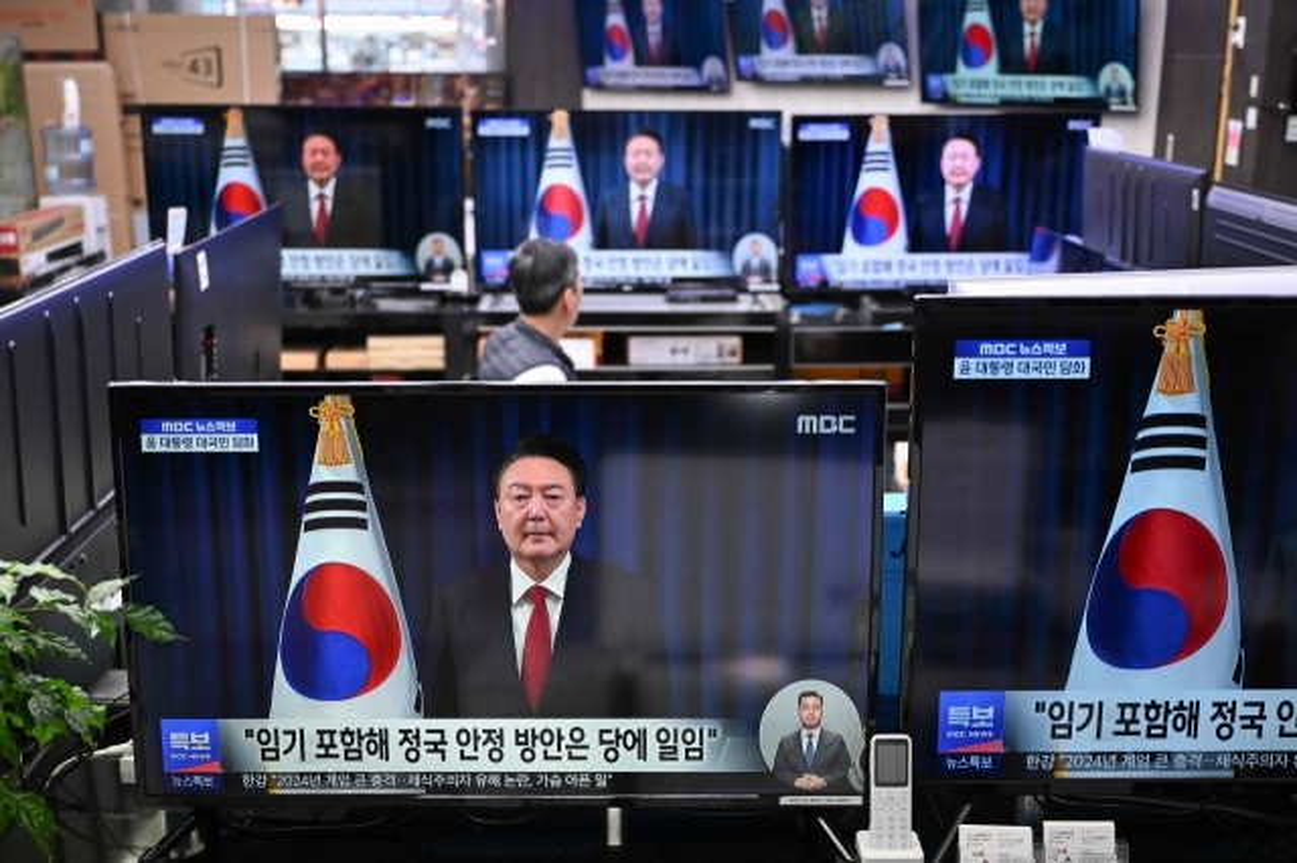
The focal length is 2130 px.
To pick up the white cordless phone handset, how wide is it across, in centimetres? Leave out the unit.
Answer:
5
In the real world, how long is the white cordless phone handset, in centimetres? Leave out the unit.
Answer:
14
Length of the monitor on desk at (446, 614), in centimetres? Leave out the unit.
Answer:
91
